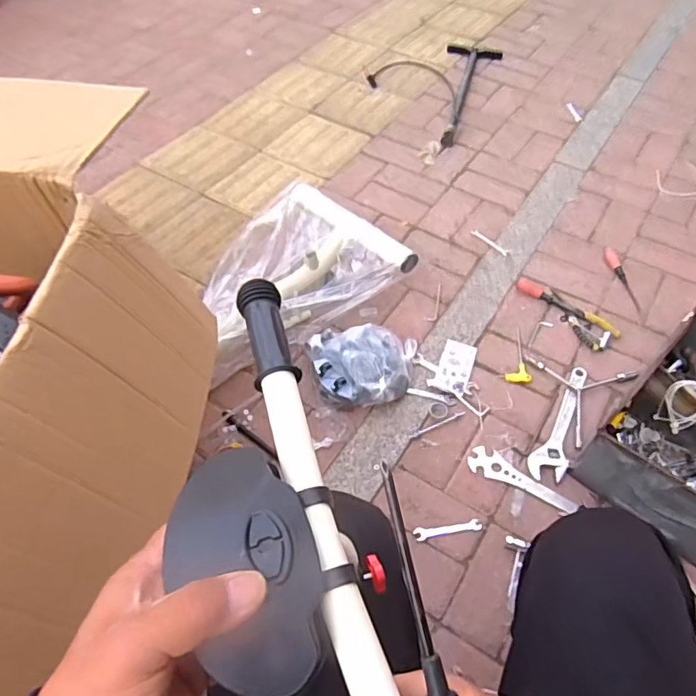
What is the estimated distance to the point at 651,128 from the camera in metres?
1.602

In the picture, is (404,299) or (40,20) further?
(40,20)

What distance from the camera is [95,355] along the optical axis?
1.944 feet

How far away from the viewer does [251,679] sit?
0.811ft

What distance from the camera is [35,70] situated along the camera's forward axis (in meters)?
1.808

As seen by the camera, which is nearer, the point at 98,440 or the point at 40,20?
the point at 98,440

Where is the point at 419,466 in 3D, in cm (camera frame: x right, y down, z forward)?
(13.3, 22.1, 100.6)

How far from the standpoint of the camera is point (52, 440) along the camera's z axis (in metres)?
0.523

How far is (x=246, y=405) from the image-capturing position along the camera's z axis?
3.423ft

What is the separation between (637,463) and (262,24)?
6.136ft

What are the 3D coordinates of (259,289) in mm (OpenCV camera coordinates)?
(-62, -41, 389)

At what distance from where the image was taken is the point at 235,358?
1128mm

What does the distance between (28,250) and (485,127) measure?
1.309 metres

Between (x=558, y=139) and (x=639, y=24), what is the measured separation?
784 millimetres

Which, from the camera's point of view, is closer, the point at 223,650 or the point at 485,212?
the point at 223,650

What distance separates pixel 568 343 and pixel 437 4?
1540 millimetres

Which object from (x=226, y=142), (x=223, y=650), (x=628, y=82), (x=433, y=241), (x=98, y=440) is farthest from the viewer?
(x=628, y=82)

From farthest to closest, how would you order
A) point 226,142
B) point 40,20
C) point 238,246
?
point 40,20, point 226,142, point 238,246

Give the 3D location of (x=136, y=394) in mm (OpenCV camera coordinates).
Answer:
(-242, 54, 630)

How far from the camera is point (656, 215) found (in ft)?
4.633

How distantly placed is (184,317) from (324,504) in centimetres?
48.7

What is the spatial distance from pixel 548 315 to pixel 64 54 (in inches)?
69.42

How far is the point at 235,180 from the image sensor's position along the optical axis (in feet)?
4.889
